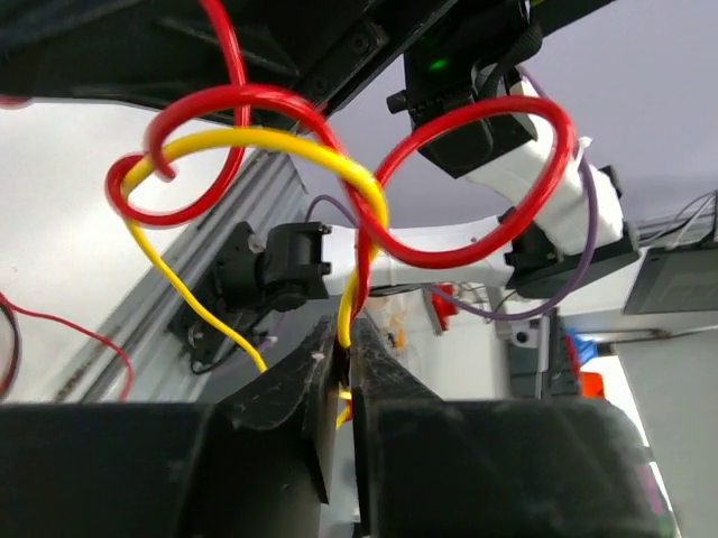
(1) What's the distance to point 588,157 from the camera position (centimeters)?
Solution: 63.1 centimeters
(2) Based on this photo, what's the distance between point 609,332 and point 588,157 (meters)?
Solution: 2.576 meters
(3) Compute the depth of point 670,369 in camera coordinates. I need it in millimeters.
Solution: 2559 millimeters
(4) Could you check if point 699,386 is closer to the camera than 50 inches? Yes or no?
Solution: no
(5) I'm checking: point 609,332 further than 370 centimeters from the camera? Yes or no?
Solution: no
